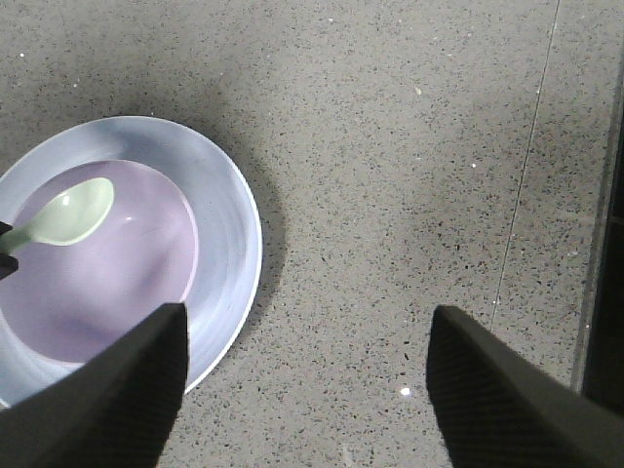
What is the distance between the camera and the surface at (x=122, y=143) (millimetres)?
Answer: 391
What's the 3D distance the surface at (x=122, y=143) to the surface at (x=136, y=379) (millimetres)?
Answer: 344
Depth to the surface at (x=263, y=213), please. (in millimetres)
Answer: 375
what is distance between the surface at (x=263, y=213) and the surface at (x=424, y=103)
(in millimetres)
Answer: 159
Quick one: depth of the surface at (x=424, y=103) (millimetres)?
Answer: 394
If you measured straight from the surface at (x=107, y=146) to the surface at (x=591, y=205) with a ruler, what would you get (millimetres)?
Answer: 374
How far from the camera would you say the surface at (x=107, y=146) is (millimetres)?
Answer: 392
Distance from camera: which is greater, the surface at (x=591, y=205) or the surface at (x=136, y=379)?
Answer: surface at (x=591, y=205)
